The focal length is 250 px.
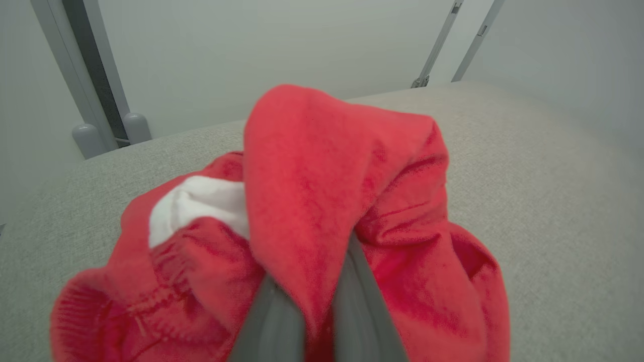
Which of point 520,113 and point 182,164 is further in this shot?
point 520,113

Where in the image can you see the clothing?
(327,176)

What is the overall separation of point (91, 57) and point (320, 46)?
18.58 inches

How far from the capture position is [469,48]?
3.021 feet

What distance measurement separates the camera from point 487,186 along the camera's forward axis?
0.272 metres

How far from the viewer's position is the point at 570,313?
0.585ft

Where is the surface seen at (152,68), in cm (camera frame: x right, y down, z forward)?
(-30.2, -19.9, 43.1)

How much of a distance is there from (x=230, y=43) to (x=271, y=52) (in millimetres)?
100

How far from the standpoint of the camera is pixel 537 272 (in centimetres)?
19.9

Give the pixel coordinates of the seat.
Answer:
[528,200]

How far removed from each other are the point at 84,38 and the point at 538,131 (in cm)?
78.0

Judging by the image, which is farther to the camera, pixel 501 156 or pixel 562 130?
pixel 562 130

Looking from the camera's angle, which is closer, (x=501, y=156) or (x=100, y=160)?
(x=100, y=160)

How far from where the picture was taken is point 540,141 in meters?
0.413

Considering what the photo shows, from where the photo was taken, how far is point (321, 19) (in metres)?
0.580

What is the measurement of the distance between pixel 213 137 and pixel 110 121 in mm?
317

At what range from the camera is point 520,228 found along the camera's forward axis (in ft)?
0.764

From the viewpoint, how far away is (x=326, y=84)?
2.401ft

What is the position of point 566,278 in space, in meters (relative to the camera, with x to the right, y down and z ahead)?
(0.216, 0.087, 0.202)
